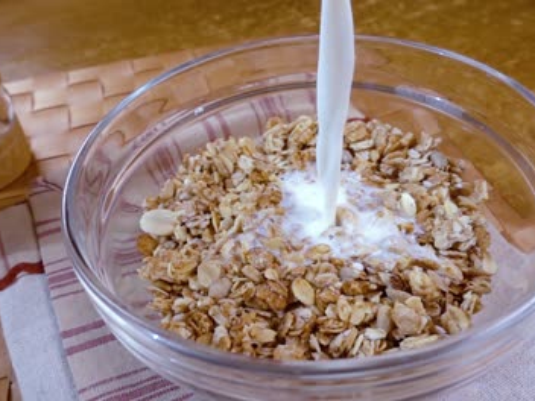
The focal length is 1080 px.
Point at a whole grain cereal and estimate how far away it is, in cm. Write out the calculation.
Position in the image: (324, 272)
Endpoints: (139, 248), (488, 242)
Apparent span = sqrt((488 - 139)^2 + (248 - 242)^2) = 349 px
Actual span: about 12.5 cm
Distance = focal length * actual span / apparent span = 1080 * 12.5 / 349 = 38.7 cm
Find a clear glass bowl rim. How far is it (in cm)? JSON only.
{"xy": [357, 363], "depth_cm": 31.2}
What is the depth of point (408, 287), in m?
0.369
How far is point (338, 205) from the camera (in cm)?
40.4
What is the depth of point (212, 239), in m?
0.398
